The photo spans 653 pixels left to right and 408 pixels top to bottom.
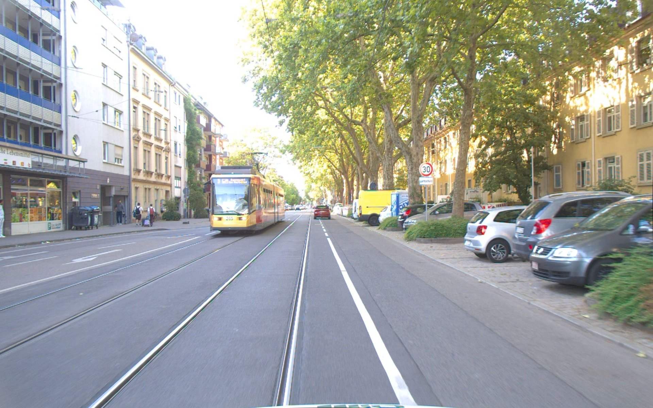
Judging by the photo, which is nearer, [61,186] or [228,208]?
[228,208]

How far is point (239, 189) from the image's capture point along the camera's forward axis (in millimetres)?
27560

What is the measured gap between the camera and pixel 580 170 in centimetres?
3625

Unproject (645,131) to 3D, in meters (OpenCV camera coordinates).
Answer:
(16.63, -3.53, 29.13)

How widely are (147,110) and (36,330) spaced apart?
157 ft

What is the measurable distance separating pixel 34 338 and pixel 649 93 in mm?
30893

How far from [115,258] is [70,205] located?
2027 cm

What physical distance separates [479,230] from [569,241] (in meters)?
5.62

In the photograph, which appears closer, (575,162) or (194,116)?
(575,162)

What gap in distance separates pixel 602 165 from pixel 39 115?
109ft

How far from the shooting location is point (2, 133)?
30575 millimetres

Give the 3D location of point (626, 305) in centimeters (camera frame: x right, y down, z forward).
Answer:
(387, 132, 722)

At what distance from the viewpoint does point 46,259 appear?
17.0m

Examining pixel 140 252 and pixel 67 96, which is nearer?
pixel 140 252

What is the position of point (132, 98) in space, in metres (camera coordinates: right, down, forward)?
(-17.16, -8.36, 47.15)

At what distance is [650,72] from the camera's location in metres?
28.6

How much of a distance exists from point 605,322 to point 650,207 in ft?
10.2

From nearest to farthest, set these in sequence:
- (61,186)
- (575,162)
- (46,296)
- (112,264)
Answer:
(46,296) < (112,264) < (61,186) < (575,162)

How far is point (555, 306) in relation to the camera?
8.60 metres

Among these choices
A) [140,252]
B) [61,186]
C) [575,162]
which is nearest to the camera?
[140,252]

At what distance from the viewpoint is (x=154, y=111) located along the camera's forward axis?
53819 millimetres

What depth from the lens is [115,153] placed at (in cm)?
4276

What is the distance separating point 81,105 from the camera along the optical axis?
36426 millimetres
